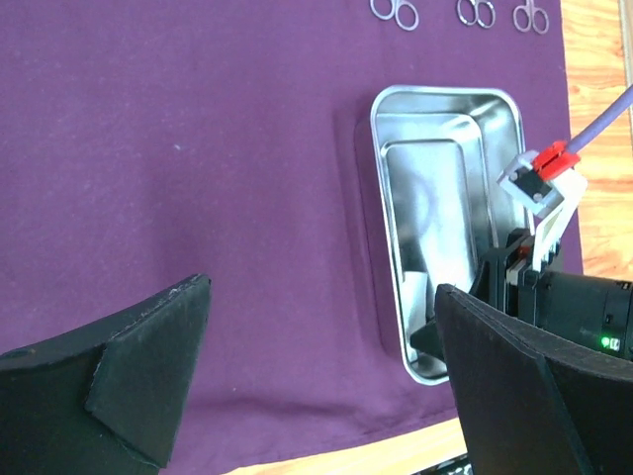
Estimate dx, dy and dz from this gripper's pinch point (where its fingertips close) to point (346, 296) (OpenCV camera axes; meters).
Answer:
(0.021, 0.028, 0.179)

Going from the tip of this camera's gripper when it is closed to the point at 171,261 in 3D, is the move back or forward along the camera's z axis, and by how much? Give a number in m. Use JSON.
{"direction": "forward", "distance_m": 0.127}

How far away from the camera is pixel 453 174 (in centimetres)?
37.7

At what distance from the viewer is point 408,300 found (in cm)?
34.8

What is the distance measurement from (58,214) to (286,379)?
20.0cm

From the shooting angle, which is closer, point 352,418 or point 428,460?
point 352,418

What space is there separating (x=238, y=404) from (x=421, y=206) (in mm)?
232

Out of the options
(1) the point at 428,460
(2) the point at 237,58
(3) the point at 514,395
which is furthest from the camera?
(1) the point at 428,460

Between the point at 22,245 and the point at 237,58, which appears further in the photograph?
the point at 237,58

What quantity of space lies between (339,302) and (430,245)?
0.107m

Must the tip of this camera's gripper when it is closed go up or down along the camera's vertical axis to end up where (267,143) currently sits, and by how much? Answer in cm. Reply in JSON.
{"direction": "up", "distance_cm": 9.5}

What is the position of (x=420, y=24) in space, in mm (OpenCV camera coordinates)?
(94, -208, 368)

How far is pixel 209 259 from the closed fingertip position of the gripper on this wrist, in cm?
16.1

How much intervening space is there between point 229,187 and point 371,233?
0.402ft

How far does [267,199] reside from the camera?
0.305 meters

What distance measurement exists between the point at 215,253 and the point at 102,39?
168mm

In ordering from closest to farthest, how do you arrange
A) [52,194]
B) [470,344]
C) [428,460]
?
[470,344] → [52,194] → [428,460]

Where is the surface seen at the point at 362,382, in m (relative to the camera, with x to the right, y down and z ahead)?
(0.034, 0.120, 0.328)

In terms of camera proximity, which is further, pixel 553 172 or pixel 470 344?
pixel 553 172

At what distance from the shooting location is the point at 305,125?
31.9cm

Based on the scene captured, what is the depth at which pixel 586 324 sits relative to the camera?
23.1 cm

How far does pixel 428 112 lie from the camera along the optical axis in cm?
34.9

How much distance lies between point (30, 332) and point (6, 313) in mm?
18

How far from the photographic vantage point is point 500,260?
0.246 metres

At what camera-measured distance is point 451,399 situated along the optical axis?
35.2cm

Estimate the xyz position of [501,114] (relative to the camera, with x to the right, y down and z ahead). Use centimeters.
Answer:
(16.7, -11.8, 35.6)

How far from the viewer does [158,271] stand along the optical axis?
0.273 meters
